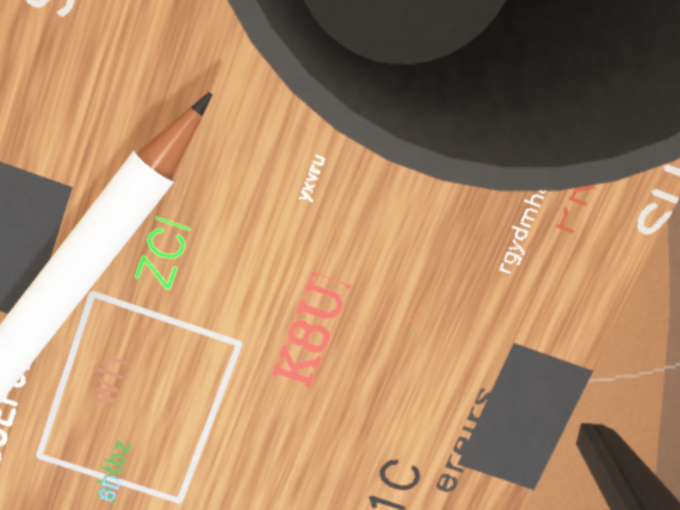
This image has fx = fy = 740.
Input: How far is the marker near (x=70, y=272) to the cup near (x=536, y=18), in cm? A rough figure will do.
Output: 12cm
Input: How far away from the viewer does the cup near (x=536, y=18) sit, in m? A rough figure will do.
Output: 0.16m
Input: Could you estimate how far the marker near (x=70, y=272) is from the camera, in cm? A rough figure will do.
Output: 17cm
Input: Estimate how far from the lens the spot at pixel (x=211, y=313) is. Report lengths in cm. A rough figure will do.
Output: 19cm
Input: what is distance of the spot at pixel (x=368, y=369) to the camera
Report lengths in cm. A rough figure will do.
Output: 20cm
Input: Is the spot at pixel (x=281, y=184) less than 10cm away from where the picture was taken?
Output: no
